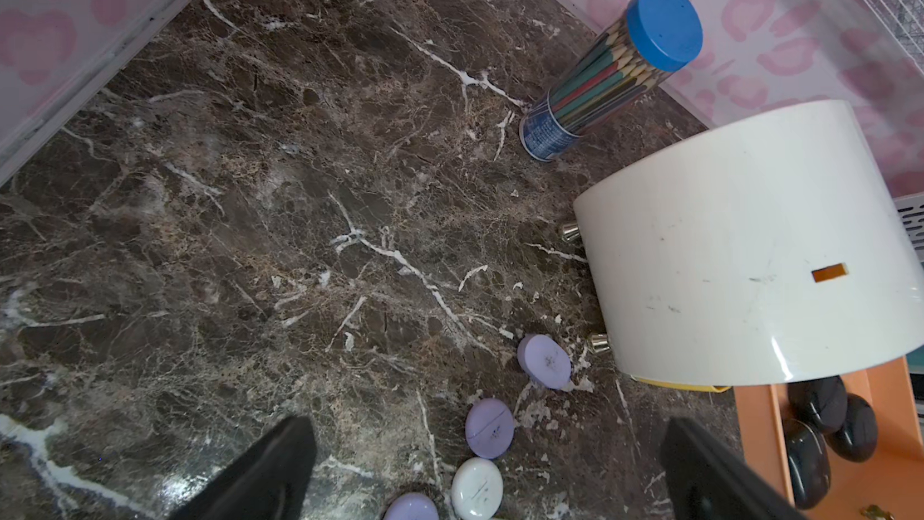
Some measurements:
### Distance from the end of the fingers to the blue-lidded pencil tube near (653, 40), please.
I estimate 29.1 centimeters.

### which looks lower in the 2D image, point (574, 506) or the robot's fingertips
In the 2D image, point (574, 506) appears lower than the robot's fingertips.

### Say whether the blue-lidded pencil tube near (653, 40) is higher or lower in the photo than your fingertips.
In the photo, the blue-lidded pencil tube near (653, 40) appears higher than the fingertips.

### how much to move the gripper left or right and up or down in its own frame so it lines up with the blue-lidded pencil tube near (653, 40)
Go 12.6 centimeters right and 7.6 centimeters up.

